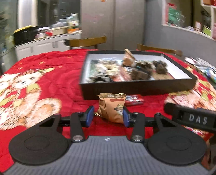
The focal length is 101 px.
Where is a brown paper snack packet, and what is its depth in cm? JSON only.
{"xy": [112, 107], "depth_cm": 13.5}
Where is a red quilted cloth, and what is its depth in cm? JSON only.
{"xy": [64, 80], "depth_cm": 26.2}
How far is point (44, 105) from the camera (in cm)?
17.7
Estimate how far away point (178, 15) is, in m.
0.766
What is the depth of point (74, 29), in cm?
156.5
